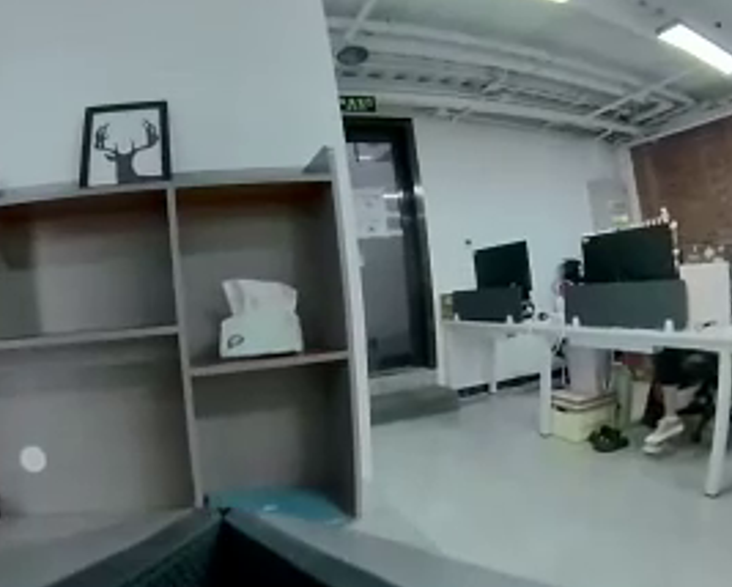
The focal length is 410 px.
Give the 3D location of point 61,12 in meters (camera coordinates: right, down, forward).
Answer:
(-0.544, -0.568, 0.569)

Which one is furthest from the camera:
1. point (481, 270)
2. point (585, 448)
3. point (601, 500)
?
point (481, 270)

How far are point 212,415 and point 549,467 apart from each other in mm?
2257

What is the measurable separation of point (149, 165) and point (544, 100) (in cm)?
446.3

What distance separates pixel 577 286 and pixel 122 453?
2.55 meters

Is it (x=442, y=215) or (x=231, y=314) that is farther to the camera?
(x=442, y=215)

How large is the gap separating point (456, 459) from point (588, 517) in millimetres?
891

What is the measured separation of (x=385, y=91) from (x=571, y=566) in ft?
11.14

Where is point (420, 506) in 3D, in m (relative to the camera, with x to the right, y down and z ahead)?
(0.309, 1.029, 1.964)

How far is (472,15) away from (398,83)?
0.99 metres

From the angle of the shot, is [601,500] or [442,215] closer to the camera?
[601,500]

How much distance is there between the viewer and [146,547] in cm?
7.3

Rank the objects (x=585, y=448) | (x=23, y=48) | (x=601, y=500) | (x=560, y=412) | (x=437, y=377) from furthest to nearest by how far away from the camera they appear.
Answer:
(x=437, y=377) → (x=560, y=412) → (x=585, y=448) → (x=601, y=500) → (x=23, y=48)

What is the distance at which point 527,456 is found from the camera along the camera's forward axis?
8.214 feet

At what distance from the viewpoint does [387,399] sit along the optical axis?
3.32 m

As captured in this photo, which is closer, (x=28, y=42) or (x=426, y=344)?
(x=28, y=42)

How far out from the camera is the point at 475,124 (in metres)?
4.05

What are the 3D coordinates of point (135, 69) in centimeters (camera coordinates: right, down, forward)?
(-39.6, -42.3, 62.8)

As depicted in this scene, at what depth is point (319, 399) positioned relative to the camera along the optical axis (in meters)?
0.75

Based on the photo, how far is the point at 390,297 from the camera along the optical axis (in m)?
3.72

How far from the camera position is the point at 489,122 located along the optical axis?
4.12 meters

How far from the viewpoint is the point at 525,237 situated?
4198 millimetres

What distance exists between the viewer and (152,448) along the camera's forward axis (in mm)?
620
